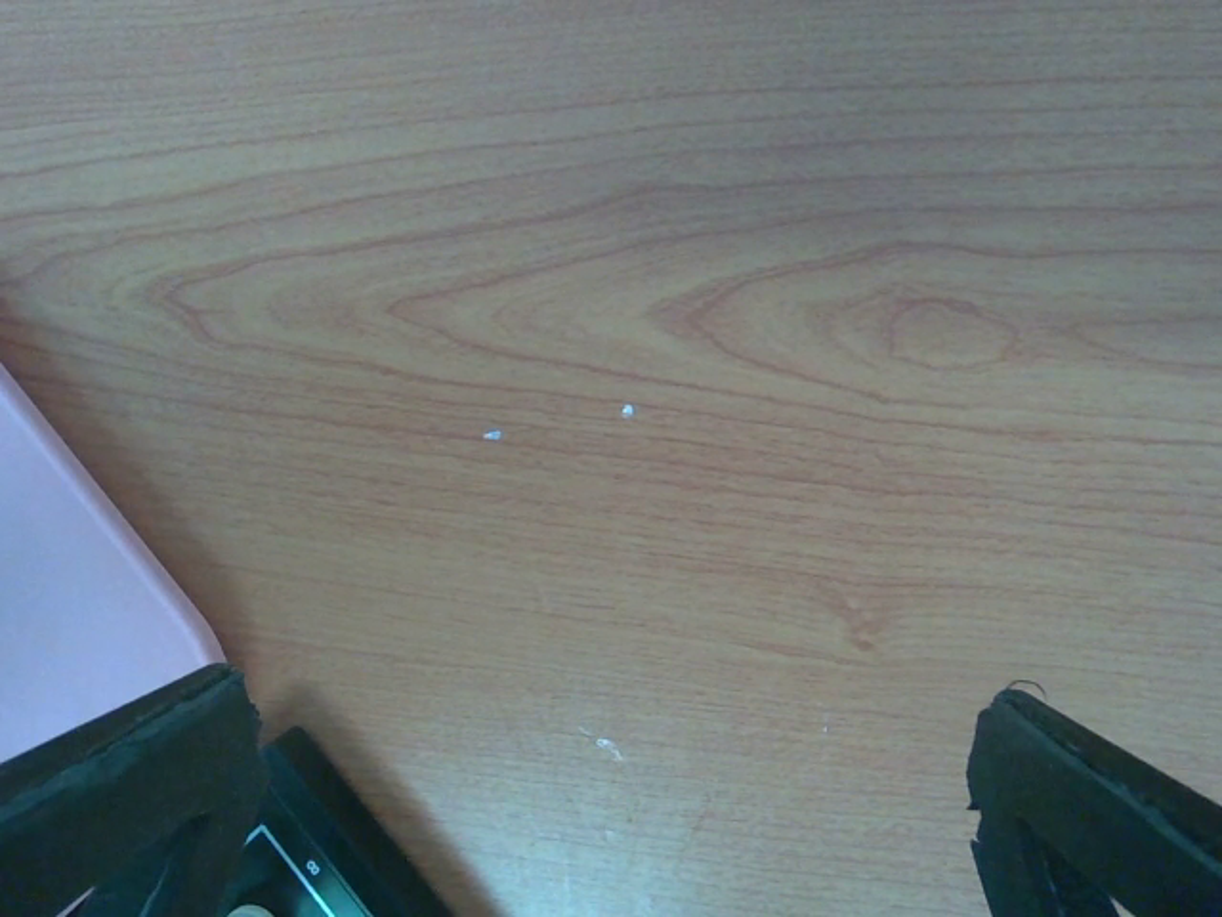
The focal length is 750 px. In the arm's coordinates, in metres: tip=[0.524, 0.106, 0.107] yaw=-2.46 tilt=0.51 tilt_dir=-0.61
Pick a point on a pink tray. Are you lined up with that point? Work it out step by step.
Pink tray: at (100, 629)
Spot straight below the gripper: (677, 608)
Gap right in the picture ≈ -0.162 m
Gap up in the picture ≈ -0.012 m
Picture right, in the arm's axes = (cos(yaw), sin(yaw)) = (cos(-2.46), sin(-2.46)) = (-0.777, -0.630)
Picture up, in the arm's axes = (-sin(yaw), cos(yaw)) = (0.630, -0.777)
Move = gap right × picture right + gap up × picture up = -0.162 × (-0.777, -0.630) + (-0.012) × (0.630, -0.777) = (0.118, 0.111) m
Goal = tip + move = (0.524, 0.106) + (0.118, 0.111) = (0.642, 0.217) m
Distance to move = √(0.118² + 0.111²) = 0.162 m
Lined up (within 0.02 m)? 0.162 ≥ 0.02, so no
